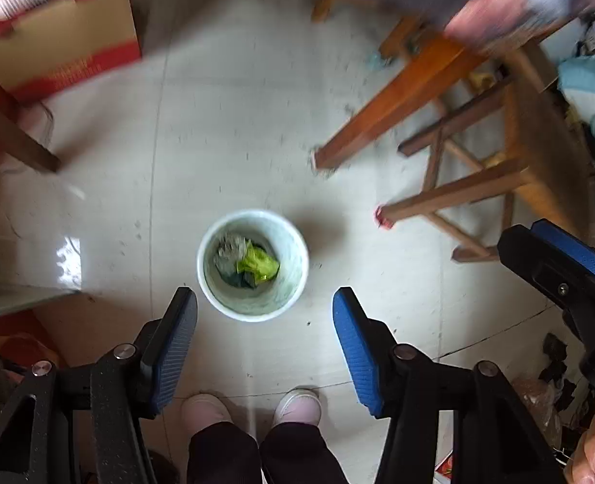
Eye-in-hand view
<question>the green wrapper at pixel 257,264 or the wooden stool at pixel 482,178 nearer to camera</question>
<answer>the wooden stool</answer>
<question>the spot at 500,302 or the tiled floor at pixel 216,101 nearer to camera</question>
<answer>the tiled floor at pixel 216,101</answer>
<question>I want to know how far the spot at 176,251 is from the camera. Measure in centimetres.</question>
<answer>57 cm</answer>
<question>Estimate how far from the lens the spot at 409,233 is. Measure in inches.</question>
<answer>30 in</answer>
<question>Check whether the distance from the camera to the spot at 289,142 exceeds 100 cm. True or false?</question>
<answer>false</answer>
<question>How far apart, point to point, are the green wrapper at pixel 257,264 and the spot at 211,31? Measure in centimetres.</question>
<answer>61 cm</answer>
